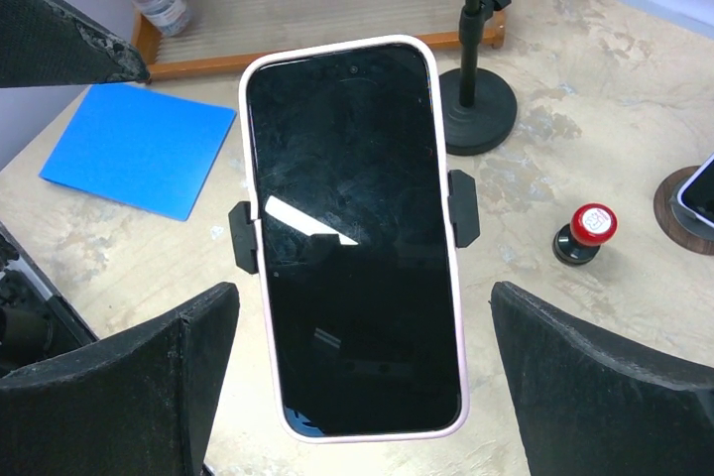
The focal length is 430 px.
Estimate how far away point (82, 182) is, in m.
0.55
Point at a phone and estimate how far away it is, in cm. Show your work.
Pixel: (352, 228)
Edge pixels: (334, 45), (372, 441)
Apparent span = √((372 - 334)² + (441 - 45)²) = 398 px
Real span ≈ 14.9 cm
Depth = focal length · real span / apparent span = 430 · 14.9 / 398 = 16.1 cm
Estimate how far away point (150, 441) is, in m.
0.09
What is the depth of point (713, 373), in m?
0.07
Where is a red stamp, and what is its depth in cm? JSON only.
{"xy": [585, 230], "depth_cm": 36.4}
